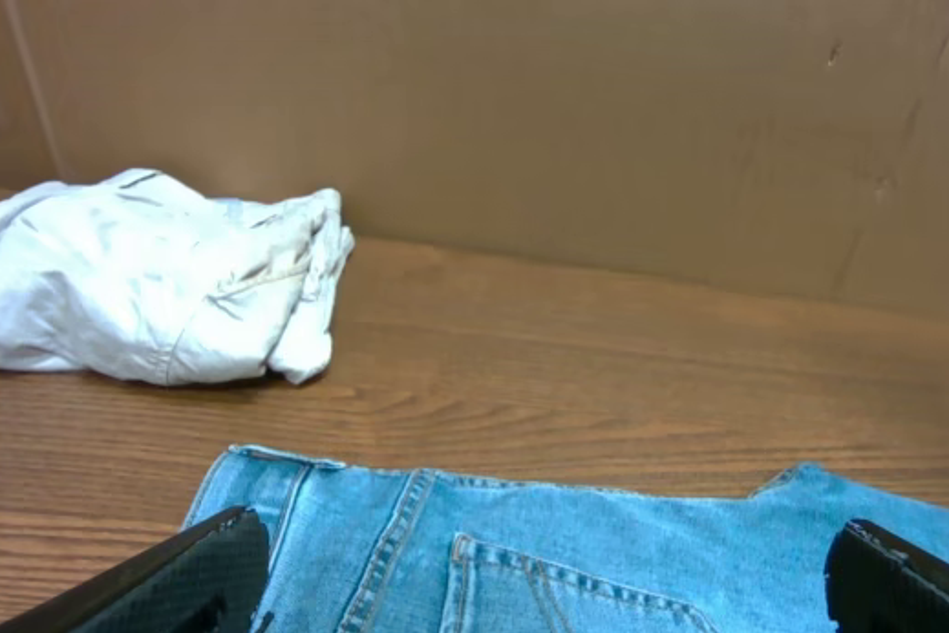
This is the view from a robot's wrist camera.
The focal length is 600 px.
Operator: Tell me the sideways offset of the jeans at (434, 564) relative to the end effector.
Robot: Probably 5.4cm left.
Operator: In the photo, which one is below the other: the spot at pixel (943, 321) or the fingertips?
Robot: The fingertips appear below the spot at pixel (943, 321) in the photo.
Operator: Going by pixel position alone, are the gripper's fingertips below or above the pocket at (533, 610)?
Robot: In the shot, the gripper's fingertips are above the pocket at (533, 610).
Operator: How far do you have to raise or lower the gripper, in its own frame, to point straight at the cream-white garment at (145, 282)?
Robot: You'd move 6.0cm down.
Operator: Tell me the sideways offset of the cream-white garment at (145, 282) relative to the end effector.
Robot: Probably 25.1cm left.
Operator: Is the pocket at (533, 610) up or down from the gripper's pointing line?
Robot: Shift down.
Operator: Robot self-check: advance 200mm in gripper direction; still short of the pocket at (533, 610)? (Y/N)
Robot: N
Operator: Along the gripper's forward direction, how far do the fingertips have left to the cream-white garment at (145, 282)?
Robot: Still 26.6cm.
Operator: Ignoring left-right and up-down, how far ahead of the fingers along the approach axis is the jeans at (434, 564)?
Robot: It's 12.4cm.
